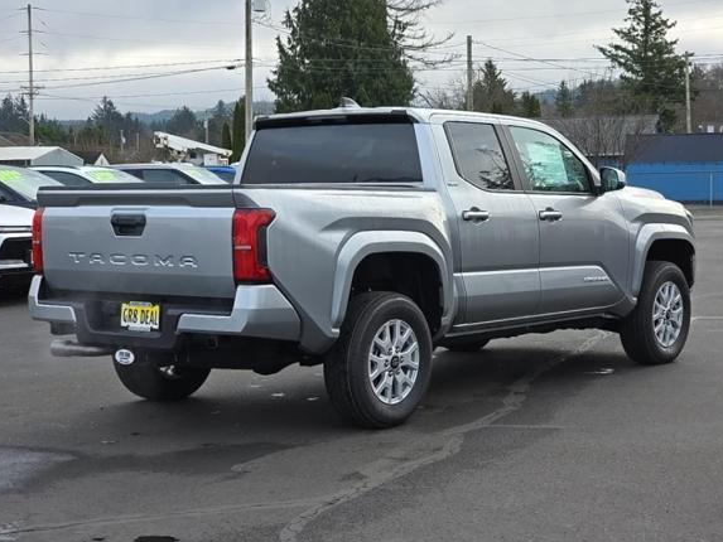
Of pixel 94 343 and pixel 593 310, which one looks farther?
pixel 593 310

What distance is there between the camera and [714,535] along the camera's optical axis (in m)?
4.63

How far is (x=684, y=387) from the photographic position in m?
7.85

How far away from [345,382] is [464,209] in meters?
1.52

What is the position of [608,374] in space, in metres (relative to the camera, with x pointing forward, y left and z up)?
(8.47, -1.95, -0.82)

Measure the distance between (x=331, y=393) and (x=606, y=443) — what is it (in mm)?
1625

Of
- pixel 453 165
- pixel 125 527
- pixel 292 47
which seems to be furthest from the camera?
pixel 292 47

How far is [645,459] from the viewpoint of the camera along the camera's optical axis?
5805 millimetres

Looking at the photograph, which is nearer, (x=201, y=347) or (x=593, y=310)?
(x=201, y=347)

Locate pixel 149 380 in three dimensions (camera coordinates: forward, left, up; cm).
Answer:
(746, 148, -76)

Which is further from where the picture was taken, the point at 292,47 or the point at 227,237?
the point at 292,47

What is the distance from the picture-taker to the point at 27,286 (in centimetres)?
1433

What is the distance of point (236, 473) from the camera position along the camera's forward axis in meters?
5.70

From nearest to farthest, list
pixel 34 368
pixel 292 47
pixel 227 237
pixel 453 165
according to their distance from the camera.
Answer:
pixel 227 237 → pixel 453 165 → pixel 34 368 → pixel 292 47

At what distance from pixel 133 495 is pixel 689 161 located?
188 feet

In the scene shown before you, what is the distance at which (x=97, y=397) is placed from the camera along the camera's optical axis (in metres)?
7.84

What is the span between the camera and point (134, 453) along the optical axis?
6206mm

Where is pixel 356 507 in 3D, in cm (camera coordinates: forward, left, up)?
(503, 2, -111)

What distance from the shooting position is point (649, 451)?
596 centimetres

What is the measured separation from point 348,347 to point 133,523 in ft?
5.91

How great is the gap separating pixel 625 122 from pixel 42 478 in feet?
188

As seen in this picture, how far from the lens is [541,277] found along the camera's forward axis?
7.61 metres

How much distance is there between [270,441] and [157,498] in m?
1.22
